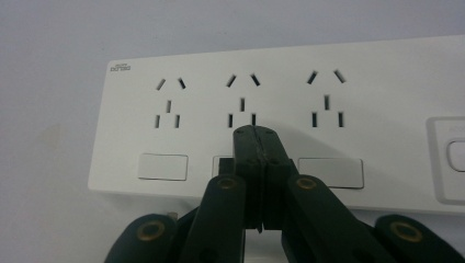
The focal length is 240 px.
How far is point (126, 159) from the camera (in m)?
0.141
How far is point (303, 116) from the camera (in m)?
0.124
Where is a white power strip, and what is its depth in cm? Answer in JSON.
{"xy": [359, 101], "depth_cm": 12.0}
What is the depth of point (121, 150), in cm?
14.3
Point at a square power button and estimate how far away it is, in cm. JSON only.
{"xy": [446, 127], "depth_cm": 10.8}
